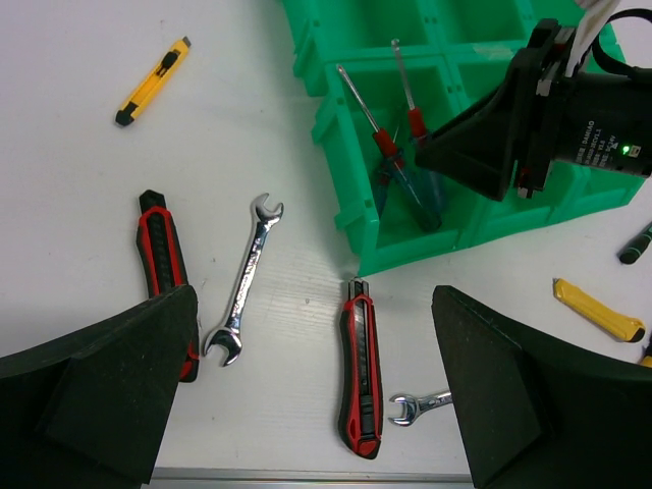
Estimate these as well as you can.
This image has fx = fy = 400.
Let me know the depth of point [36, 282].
Looks like 30.6 cm.

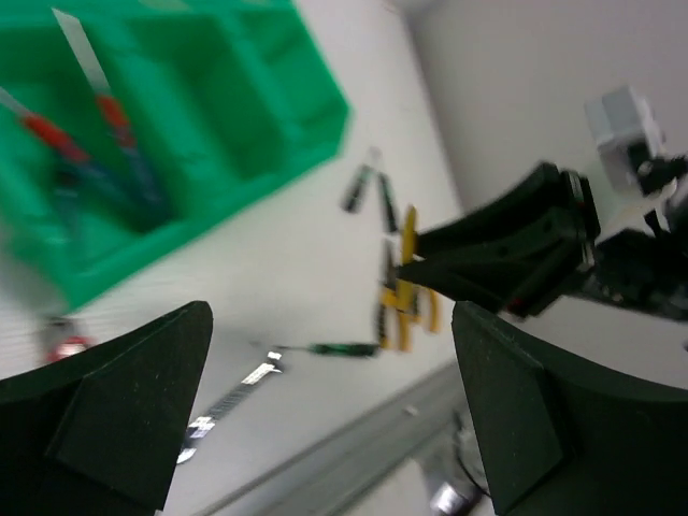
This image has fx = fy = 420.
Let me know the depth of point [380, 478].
Looks like 49.2 cm.

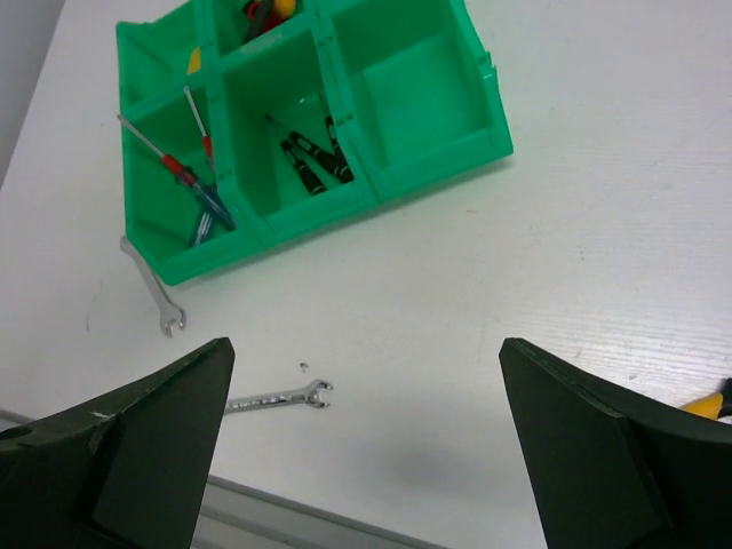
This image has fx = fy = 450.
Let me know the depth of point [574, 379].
Looks like 10.2 cm.

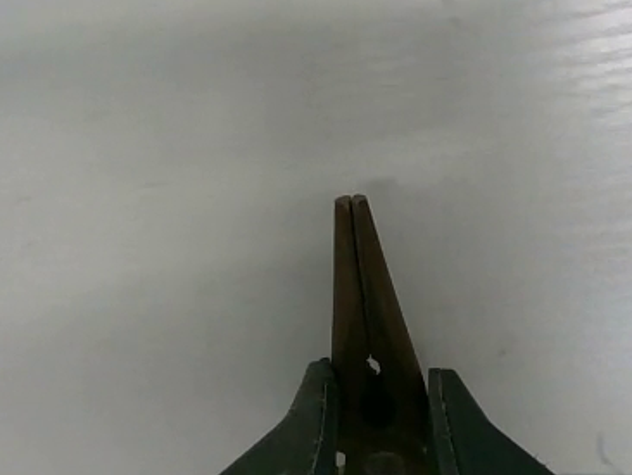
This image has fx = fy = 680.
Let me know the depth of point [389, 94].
Looks like 14.9 cm.

